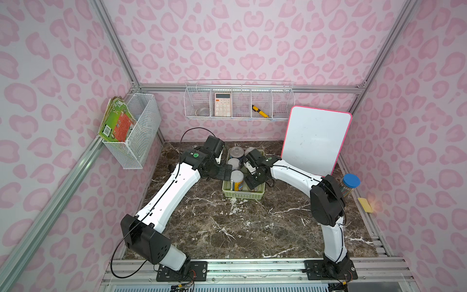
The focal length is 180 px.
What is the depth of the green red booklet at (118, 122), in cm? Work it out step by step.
Real size ≈ 17.5 cm
Edge pixels: (112, 142), (125, 103)
Size in pixels = √((125 - 112)² + (142 - 103)²) = 41 px
Distance from the camera = focal length × real size / size in pixels = 180 × 17.5 / 41 = 76.8 cm
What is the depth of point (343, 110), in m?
1.093
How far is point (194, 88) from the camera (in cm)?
95.0
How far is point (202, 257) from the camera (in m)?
0.790
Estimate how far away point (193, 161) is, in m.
0.518
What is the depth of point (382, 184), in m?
0.894
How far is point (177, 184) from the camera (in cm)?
47.7
